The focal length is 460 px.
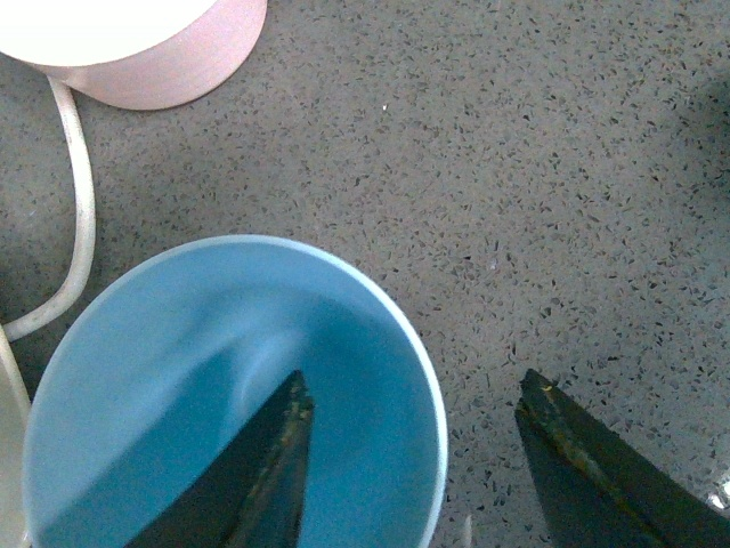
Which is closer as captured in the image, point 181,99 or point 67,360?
point 67,360

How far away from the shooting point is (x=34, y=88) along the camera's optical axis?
0.213m

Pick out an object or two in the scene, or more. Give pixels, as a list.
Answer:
- white cable (80, 217)

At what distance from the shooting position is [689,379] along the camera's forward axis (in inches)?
6.15

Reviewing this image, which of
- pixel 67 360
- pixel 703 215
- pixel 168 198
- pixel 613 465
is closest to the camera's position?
pixel 613 465

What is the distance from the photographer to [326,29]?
0.674 ft

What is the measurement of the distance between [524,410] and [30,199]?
0.718 feet

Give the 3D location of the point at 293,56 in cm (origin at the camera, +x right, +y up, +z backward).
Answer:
(-3.2, 10.1, -20.4)

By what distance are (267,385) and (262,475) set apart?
9.6cm

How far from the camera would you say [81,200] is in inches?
7.29

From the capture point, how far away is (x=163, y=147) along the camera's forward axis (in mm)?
200

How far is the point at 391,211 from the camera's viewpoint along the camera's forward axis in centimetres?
18.1

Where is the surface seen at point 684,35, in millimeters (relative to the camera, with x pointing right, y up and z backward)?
(131, 100, -185)

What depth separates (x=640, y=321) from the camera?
0.162 meters

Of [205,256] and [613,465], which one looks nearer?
[613,465]

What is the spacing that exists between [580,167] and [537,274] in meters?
0.047

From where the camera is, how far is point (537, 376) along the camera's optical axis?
0.095 meters

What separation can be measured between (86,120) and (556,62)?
20.9 centimetres
